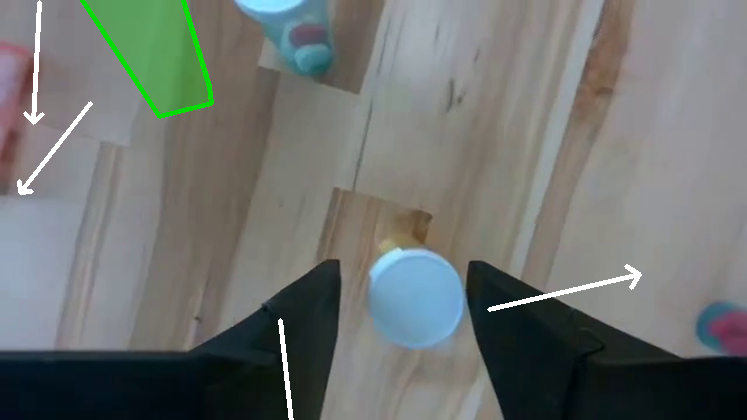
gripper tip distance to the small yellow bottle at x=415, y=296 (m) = 0.008
